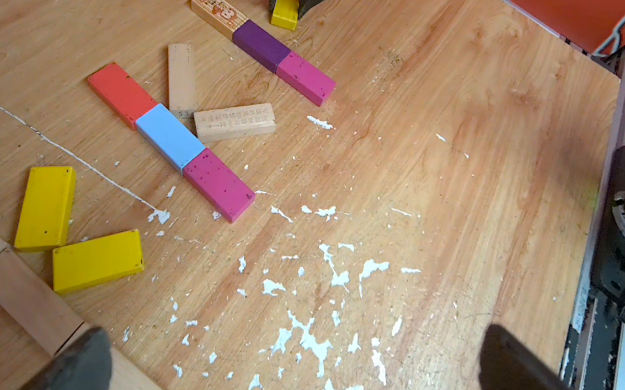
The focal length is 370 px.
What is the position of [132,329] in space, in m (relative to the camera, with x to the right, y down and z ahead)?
(-0.131, 0.089, 0.279)

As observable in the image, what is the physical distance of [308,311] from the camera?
1.043 ft

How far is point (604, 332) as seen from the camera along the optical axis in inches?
15.27

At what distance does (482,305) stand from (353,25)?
320mm

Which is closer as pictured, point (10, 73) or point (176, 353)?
point (176, 353)

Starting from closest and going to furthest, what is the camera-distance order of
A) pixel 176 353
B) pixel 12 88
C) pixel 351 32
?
pixel 176 353
pixel 12 88
pixel 351 32

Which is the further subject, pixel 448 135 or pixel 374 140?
pixel 448 135

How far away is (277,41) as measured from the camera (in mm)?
388

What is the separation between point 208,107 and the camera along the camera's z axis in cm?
35.4

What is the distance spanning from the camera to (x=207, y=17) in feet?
1.254

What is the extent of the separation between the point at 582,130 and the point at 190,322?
506mm

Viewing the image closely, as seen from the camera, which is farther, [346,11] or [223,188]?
[346,11]

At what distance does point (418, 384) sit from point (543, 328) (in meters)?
0.137

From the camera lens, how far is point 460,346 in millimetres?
343

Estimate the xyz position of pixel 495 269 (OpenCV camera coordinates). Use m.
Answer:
(0.173, 0.063, 0.378)

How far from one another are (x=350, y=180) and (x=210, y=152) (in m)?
0.137

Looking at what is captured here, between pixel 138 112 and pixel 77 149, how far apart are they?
0.188 feet

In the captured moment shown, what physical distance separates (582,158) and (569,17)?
0.960 ft

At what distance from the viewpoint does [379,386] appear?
0.314 metres

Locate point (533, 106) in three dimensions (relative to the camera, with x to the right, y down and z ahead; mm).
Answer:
(281, -109, 477)

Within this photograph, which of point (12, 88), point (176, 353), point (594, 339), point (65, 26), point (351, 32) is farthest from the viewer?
point (351, 32)

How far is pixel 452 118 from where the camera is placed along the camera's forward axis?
434 millimetres

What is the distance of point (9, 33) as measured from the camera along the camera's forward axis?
0.324m
